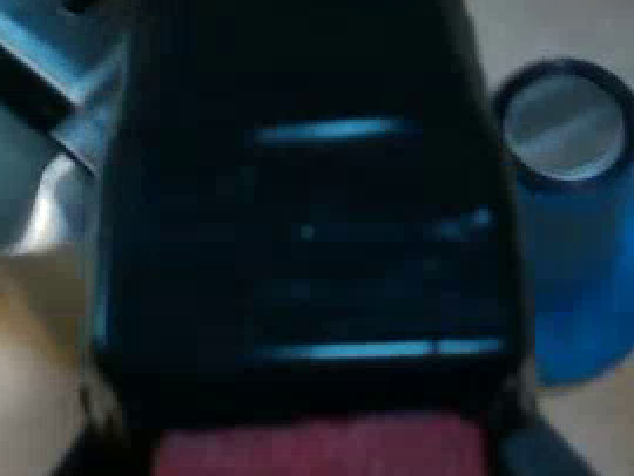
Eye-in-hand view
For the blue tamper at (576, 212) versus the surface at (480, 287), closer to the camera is the surface at (480, 287).
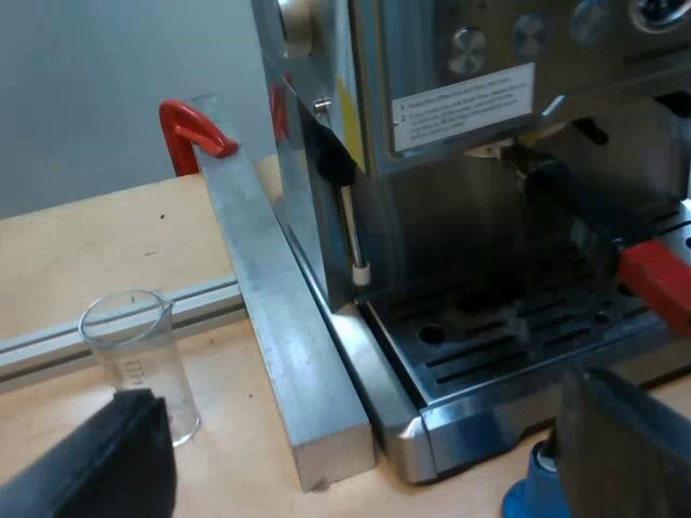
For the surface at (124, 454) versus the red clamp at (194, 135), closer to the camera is the surface at (124, 454).
